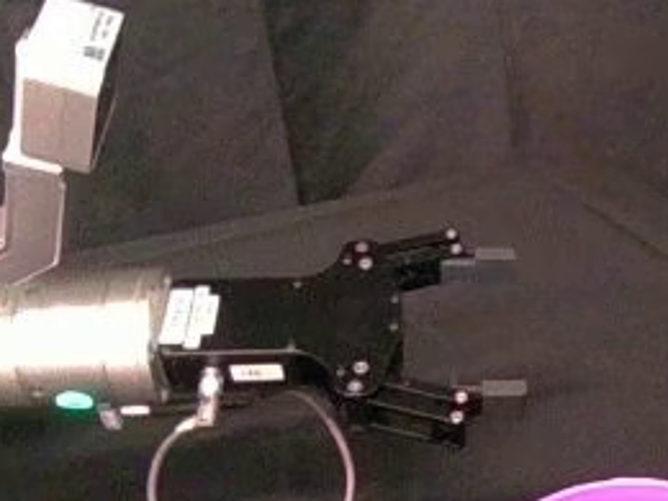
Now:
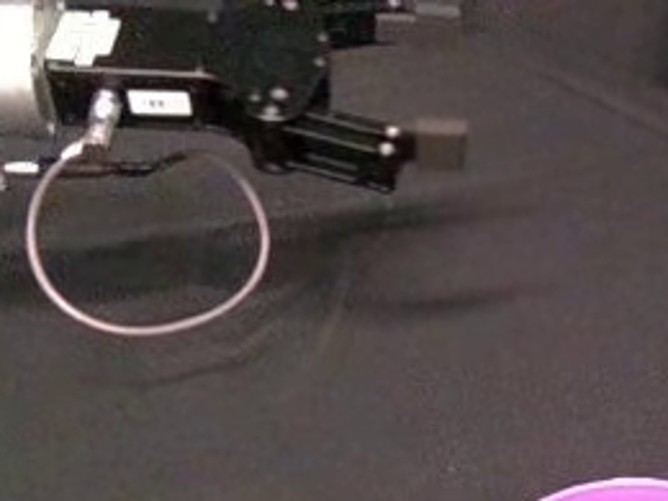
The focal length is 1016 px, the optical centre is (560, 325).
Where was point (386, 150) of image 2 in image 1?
[456, 417]
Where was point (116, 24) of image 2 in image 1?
[217, 300]
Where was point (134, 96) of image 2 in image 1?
[235, 368]
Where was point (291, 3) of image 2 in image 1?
[366, 261]
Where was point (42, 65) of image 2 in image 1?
[156, 350]
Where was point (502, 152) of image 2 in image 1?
[555, 313]
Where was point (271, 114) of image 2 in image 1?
[355, 389]
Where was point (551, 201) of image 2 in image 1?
[602, 374]
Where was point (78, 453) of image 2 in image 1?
out of view
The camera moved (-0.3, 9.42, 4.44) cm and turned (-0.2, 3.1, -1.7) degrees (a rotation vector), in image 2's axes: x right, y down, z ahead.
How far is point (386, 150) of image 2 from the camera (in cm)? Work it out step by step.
Match in image 1: (456, 417)
Lens distortion: small
Without the rotation = (456, 417) rotated by (0.2, -3.1, 1.7) degrees = (397, 410)
Parallax in y = 410 - 150 = 260 px
Pixels from centre = 410 - 325 = 85 px
Depth = (focal length * move down - pixels from centre * move ahead) / parallax = (1016 * 9.42 - 85 * 4.44) / 260 = (9570.72 - 377.4) / 260 = 9193.32 / 260 = 35.4 cm
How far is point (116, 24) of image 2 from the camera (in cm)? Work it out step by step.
Match in image 1: (217, 300)
Lens distortion: small
Without the rotation = (217, 300) rotated by (0.2, -3.1, 1.7) degrees = (156, 285)
Parallax in y = 285 - 24 = 261 px
Pixels from centre = 285 - 325 = -40 px
Depth = (focal length * move down - pixels from centre * move ahead) / parallax = (1016 * 9.42 - (-40) * 4.44) / 261 = (9570.72 - (-177.6)) / 261 = 9748.32 / 261 = 37.3 cm
